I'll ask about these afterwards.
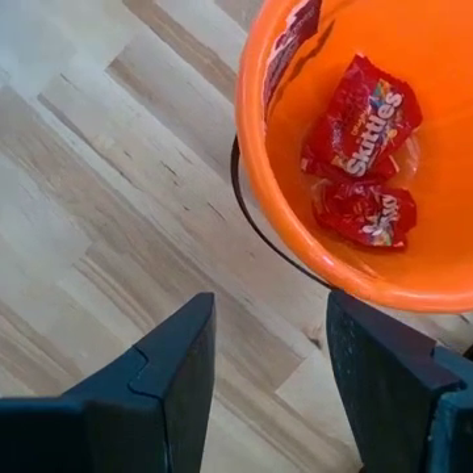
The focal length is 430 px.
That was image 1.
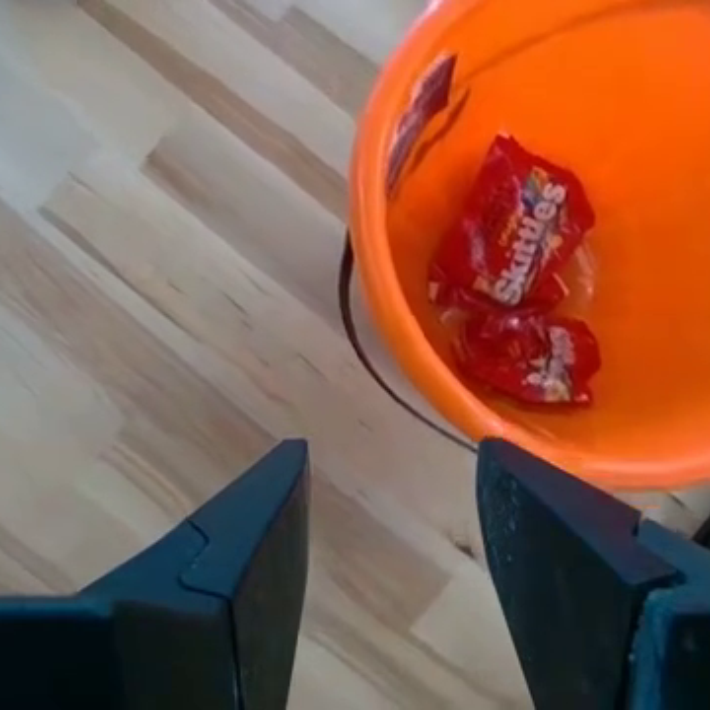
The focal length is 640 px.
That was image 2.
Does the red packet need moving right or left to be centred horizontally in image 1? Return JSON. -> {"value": "left"}
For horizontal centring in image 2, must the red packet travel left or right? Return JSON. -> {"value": "left"}
